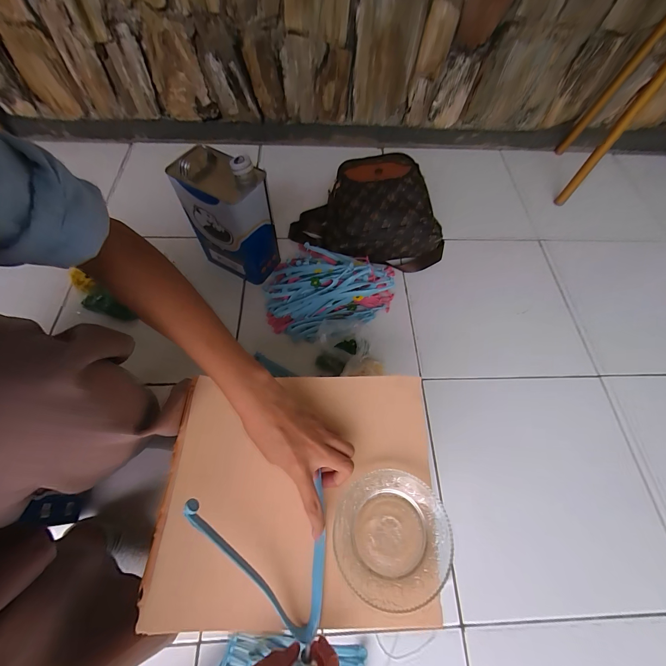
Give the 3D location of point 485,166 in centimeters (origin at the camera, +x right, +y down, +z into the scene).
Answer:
(52.5, -57.2, 104.6)

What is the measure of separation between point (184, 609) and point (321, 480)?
0.164 m

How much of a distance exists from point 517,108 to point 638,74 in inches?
11.78

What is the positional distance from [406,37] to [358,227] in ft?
1.512

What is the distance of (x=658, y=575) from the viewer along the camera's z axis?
528 millimetres

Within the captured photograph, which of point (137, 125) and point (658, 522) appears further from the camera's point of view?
point (137, 125)

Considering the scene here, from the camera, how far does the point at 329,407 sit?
357mm

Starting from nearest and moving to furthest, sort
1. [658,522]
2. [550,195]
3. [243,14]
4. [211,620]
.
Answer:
1. [211,620]
2. [658,522]
3. [243,14]
4. [550,195]

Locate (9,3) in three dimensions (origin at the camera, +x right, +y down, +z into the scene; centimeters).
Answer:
(-70.3, -71.6, 66.1)

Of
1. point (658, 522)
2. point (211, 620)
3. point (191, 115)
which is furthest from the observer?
point (191, 115)

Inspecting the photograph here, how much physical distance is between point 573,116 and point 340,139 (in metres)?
0.689

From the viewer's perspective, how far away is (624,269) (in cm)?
94.6

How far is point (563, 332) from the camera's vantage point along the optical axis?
67.1 centimetres

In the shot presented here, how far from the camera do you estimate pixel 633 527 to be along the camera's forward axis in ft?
1.870

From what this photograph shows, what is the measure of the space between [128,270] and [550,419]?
811mm

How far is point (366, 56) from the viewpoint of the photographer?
0.752 m

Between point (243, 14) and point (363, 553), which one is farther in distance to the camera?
point (243, 14)

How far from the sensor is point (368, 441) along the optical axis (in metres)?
0.344

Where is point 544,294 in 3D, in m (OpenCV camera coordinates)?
(0.490, -0.089, 0.703)

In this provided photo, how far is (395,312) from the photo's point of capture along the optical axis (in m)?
0.701

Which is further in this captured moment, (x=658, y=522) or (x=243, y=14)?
(x=243, y=14)

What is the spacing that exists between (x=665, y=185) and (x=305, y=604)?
4.818ft

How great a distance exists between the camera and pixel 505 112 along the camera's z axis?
2.917 ft
